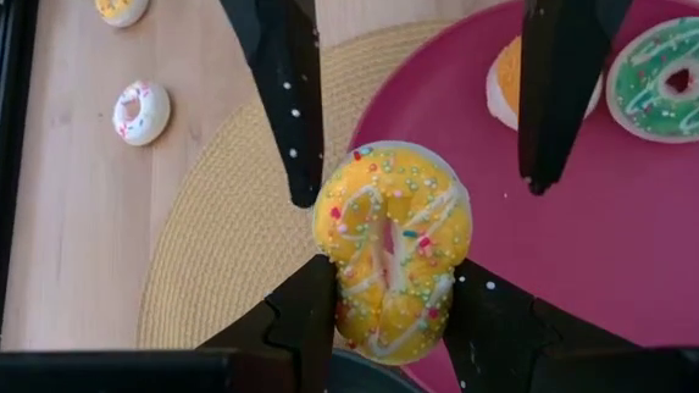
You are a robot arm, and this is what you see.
Let me check the distance from the yellow donut near [395, 252] to the red plate near [634, 237].
Answer:
14 cm.
Along the camera's depth axis, how much farther is the red plate near [634, 237] than the point at [338, 187]?
Answer:
8 cm.
what depth is the yellow donut near [395, 252] at
Answer:
9 cm.
From the camera's point of view, is the point at [532, 92] more than 18 cm away?
Answer:
No.
please estimate depth for the point at [110, 108]
Answer:
32 cm.
Next: the point at [606, 25] or the point at [22, 314], which is closer to the camera?
Answer:
The point at [606, 25].
distance from the point at [187, 144] to the point at [22, 314]?
Answer:
20 cm.
